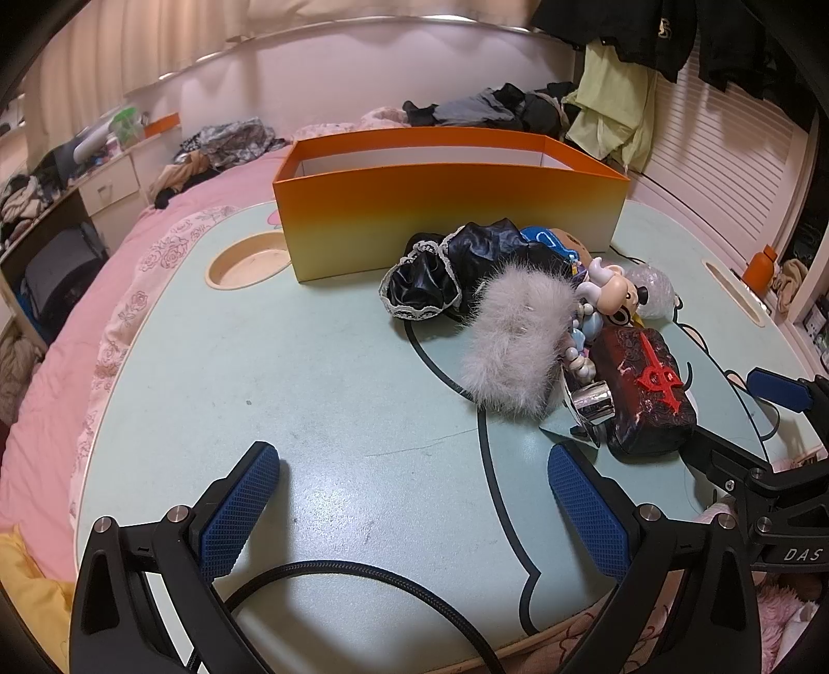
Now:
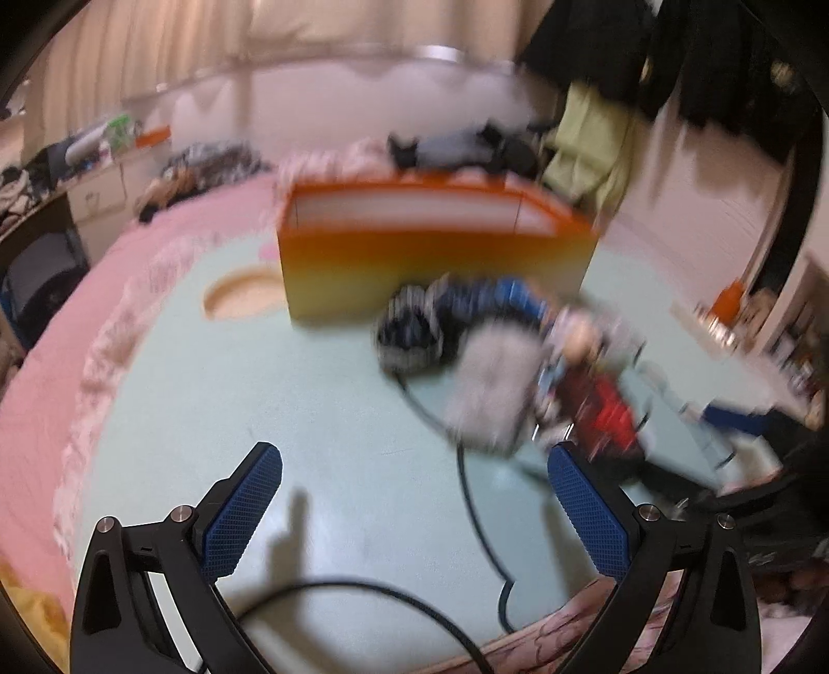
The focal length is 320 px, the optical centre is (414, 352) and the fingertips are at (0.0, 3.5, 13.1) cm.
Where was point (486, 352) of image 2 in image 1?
[507, 299]
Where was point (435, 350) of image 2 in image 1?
[451, 303]
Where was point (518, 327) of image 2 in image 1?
[545, 273]
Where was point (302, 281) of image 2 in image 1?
[306, 237]
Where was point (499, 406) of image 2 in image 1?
[525, 364]
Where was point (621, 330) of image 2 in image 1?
[660, 283]
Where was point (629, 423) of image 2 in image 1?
[676, 384]
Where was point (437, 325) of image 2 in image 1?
[452, 275]
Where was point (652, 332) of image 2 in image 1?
[688, 292]
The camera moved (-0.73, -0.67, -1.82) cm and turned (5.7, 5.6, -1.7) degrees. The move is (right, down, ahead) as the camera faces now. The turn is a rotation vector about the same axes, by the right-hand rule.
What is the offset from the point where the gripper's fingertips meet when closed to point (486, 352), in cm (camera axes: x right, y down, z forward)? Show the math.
Same point in image 1: (507, 299)
Lens distortion: small
Without the rotation = (507, 299) rotated by (-5.7, -5.6, 1.7) degrees = (474, 334)
Shift in y = 334 − 352 = -18 px
Pixels from centre = 334 − 352 = -18 px
Depth = (focal length × move down − pixels from centre × move ahead) / shift = (320 × (-0.67) − (-18) × (-1.82)) / (-18) = (-214.4 − 32.76) / (-18) = -247.16 / (-18) = 13.7 cm
Right of the camera = (x − centre x) × depth / focal length = (486 − 414) × 13.7 / 320 = 3.1 cm
Down from the camera = (y − centre y) × depth / focal length = (352 − 352) × 13.7 / 320 = 0.0 cm
Offset = (right, down, depth) − fingertips = (3.1, 0.0, 13.7) − (0.0, 3.5, 13.1) = (3.1, -3.5, 0.6) cm
Between the fingers? no
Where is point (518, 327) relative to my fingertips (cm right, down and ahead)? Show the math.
Same point in image 1: (545, 273)
Lens distortion: too large to triangulate
Depth by eye ≈ 14.9 cm
Right of the camera ≈ 5.1 cm
Down from the camera ≈ -1.2 cm
Offset = (right, down, depth) − fingertips = (5.1, -1.2, 14.9) − (0.0, 3.5, 13.1) = (5.1, -4.7, 1.8) cm
Between the fingers? no
